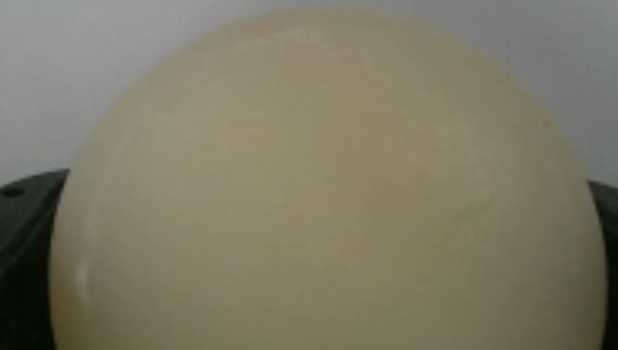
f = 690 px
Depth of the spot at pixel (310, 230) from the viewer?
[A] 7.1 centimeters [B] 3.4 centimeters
A
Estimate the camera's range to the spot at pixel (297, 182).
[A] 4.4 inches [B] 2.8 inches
B
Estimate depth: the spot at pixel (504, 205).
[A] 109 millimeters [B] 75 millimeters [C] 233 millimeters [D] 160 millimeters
B
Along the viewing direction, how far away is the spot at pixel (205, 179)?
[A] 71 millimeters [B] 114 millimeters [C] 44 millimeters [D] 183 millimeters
A
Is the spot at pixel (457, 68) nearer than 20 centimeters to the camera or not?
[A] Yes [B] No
A
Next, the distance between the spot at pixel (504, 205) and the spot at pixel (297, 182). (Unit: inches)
0.9 inches
